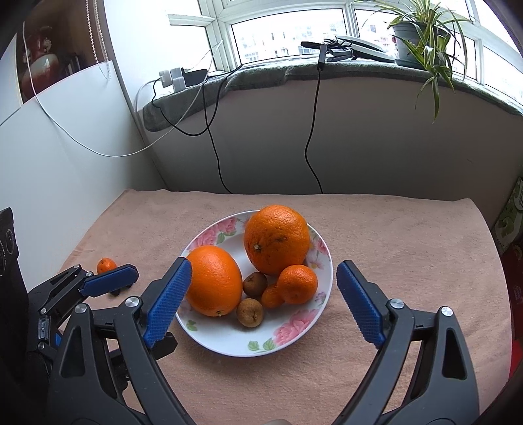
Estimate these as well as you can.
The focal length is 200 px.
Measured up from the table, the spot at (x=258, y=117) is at 0.092 m.
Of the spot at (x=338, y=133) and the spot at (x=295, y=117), the spot at (x=338, y=133) is lower.
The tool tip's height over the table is 0.094 m.
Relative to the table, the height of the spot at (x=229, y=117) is 0.101 m.
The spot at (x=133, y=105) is 0.212 m above the table.
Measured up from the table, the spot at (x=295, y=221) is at 0.066 m.
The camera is 0.204 m above the table.
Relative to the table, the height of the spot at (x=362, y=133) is 0.049 m.
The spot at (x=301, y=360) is 0.000 m above the table.
